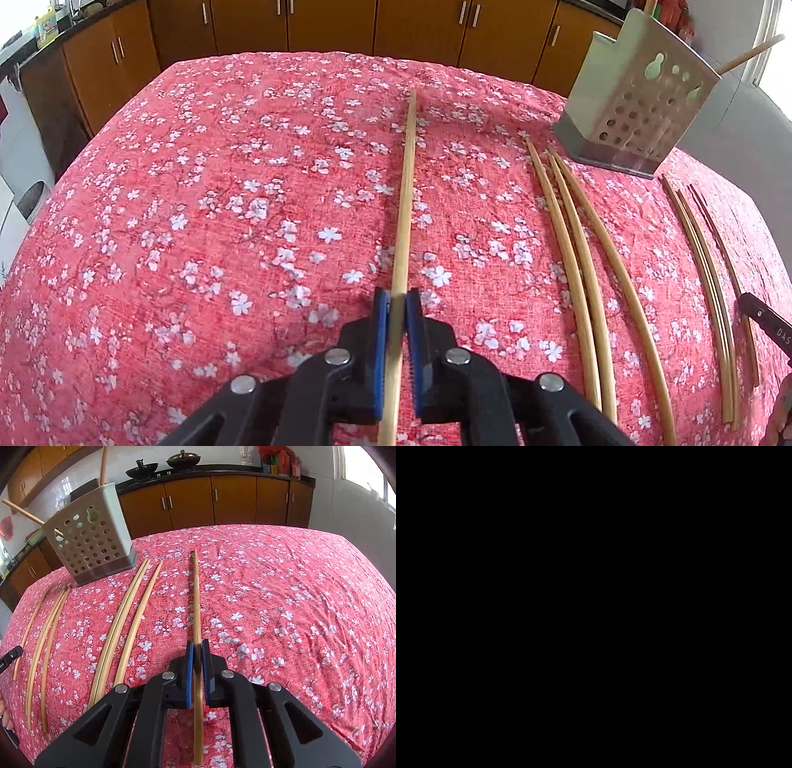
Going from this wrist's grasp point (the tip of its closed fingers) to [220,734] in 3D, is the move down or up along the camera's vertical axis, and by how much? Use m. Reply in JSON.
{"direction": "down", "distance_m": 0.056}

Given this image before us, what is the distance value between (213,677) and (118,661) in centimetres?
10.0

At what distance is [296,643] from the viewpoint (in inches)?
4.70

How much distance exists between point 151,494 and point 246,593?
49.14 inches

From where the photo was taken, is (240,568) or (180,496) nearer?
(240,568)

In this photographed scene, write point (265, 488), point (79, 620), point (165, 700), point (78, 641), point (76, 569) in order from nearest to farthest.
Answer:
point (165, 700) < point (78, 641) < point (79, 620) < point (76, 569) < point (265, 488)

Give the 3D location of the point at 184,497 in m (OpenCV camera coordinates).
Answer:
(-0.110, -0.892, 1.014)

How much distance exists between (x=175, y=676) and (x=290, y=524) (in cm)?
182.7

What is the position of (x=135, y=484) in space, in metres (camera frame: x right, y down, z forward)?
(-0.524, -1.037, 0.899)

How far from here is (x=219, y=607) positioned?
6.20 inches

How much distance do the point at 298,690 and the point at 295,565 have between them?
0.18 metres

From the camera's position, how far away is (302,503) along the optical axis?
41.44 inches

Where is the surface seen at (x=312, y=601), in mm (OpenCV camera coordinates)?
(141, -7, 148)

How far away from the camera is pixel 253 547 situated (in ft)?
0.77

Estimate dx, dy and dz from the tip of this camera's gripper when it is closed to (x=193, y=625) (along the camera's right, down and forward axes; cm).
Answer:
(-0.6, -1.9, 1.8)

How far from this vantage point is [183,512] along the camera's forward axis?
3.665 feet

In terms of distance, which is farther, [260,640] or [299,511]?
[299,511]

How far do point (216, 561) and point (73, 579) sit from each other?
297mm

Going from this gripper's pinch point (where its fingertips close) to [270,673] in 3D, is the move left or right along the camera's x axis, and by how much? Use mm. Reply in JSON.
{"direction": "right", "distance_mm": 59}

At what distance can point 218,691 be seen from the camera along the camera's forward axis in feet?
0.23

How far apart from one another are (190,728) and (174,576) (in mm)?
174

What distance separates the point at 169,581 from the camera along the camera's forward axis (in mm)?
193

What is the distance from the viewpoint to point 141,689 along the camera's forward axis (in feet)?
0.24

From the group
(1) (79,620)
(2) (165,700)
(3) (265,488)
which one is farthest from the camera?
(3) (265,488)

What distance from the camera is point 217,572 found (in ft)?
0.65

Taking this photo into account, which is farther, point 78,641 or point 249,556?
point 249,556

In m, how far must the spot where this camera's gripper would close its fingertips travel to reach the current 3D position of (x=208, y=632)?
0.02
